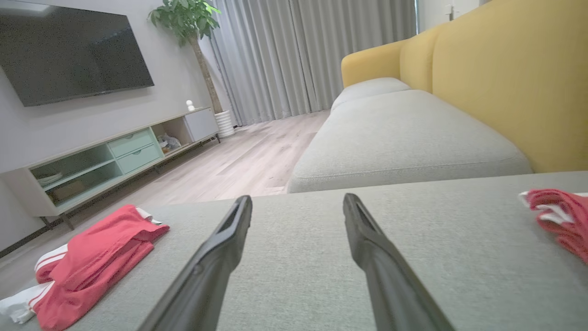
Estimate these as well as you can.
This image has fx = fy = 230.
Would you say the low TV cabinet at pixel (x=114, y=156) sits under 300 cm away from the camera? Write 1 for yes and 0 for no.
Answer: 1
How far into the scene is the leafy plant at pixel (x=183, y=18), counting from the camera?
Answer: The leafy plant at pixel (x=183, y=18) lies at roughly 267 cm from the camera.
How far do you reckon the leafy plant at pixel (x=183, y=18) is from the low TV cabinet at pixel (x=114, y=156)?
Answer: The estimated distance from the low TV cabinet at pixel (x=114, y=156) to the leafy plant at pixel (x=183, y=18) is 196 cm.
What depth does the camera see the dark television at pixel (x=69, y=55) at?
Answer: The camera sees the dark television at pixel (x=69, y=55) at a depth of 174 cm.
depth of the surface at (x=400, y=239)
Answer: The surface at (x=400, y=239) is at a depth of 25 cm.
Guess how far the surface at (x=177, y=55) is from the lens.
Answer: In this image, the depth of the surface at (x=177, y=55) is roughly 288 cm.
